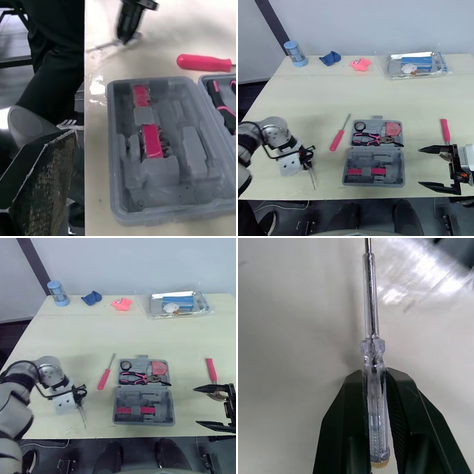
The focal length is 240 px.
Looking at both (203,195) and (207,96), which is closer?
(203,195)

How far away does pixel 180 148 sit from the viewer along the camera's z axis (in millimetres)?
256

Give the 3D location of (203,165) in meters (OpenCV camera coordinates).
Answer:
(0.085, 0.047, 0.234)

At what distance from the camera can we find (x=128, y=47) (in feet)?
1.474

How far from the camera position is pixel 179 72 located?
375mm

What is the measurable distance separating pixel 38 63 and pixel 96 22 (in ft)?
1.691

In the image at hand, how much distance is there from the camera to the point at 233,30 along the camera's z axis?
47.8 centimetres

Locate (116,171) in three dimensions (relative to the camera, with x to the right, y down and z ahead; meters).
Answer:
(-0.001, 0.051, 0.234)

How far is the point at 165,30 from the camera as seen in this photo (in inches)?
19.36

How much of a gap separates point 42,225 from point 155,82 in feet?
0.923

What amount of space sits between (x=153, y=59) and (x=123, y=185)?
0.252 meters

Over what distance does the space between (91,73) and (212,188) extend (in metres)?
0.260

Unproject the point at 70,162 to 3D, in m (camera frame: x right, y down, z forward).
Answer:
(-0.018, 0.017, 0.093)

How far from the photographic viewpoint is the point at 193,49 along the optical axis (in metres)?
0.430

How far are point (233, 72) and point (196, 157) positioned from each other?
0.642 feet

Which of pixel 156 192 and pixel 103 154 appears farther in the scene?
pixel 103 154

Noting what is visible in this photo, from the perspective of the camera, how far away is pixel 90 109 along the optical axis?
327mm

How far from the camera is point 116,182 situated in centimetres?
22.5

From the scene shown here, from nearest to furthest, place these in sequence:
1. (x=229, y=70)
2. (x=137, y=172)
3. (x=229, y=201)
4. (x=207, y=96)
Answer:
1. (x=229, y=201)
2. (x=137, y=172)
3. (x=207, y=96)
4. (x=229, y=70)

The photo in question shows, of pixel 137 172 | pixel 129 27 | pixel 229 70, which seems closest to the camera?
pixel 137 172

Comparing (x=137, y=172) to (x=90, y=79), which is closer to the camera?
(x=137, y=172)

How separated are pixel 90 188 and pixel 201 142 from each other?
0.128 meters

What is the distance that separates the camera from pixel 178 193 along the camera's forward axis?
220mm
